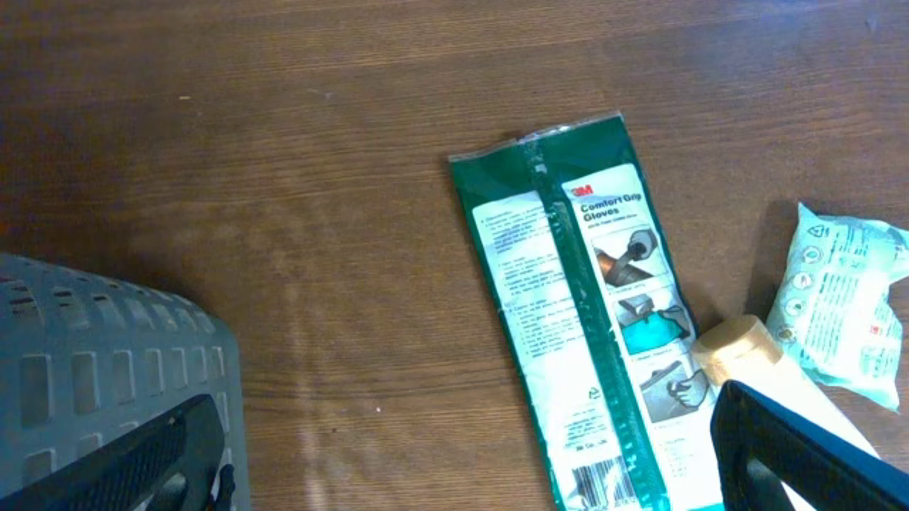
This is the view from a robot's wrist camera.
1. Tell me the width of the tan cap near (733, 349) in the real world. [inches] No need to be exact. Number only.
2
2. Length of the straight line joining the packet near (570, 242) and the grey slotted bin near (115, 348)? [inches] No need to be exact. Number only.
11
3. Distance of the tan cap near (733, 349) from the lens? [inches] No need to be exact. Number only.
12
